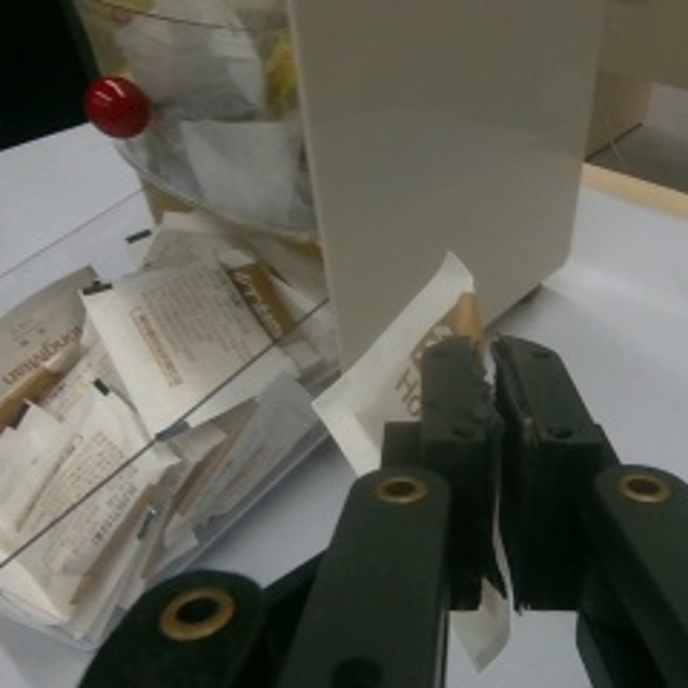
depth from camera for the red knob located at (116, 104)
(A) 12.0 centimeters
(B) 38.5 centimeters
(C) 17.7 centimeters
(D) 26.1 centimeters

(C) 17.7 centimeters

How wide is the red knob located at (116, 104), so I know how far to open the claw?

1.7 centimeters

